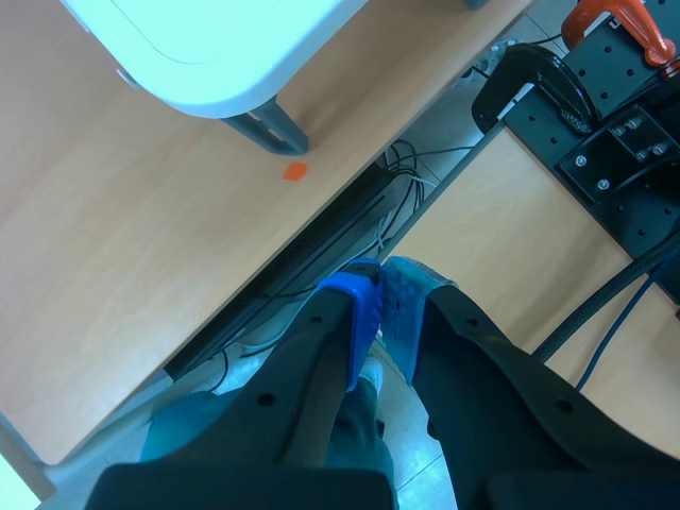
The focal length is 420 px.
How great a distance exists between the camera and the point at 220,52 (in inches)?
9.00

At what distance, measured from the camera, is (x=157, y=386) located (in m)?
0.779

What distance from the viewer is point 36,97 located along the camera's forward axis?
49.4 centimetres

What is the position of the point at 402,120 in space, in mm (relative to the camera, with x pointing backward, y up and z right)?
(-437, 150, 61)

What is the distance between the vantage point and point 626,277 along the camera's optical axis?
378 mm

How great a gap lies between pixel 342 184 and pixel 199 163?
0.166m

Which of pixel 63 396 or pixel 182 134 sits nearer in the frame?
pixel 182 134

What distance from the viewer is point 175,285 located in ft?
1.583

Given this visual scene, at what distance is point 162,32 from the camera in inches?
8.97

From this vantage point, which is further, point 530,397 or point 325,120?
point 325,120

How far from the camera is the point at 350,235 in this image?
0.794 m

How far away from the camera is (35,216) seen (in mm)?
501

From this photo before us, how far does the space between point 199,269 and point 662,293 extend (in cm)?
48.3

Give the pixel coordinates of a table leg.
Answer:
(267,128)

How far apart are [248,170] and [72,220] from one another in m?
0.227

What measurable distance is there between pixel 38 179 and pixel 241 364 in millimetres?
824

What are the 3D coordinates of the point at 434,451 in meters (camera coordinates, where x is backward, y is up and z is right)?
(-1.157, -0.523, 0.251)

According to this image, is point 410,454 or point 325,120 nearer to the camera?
point 325,120
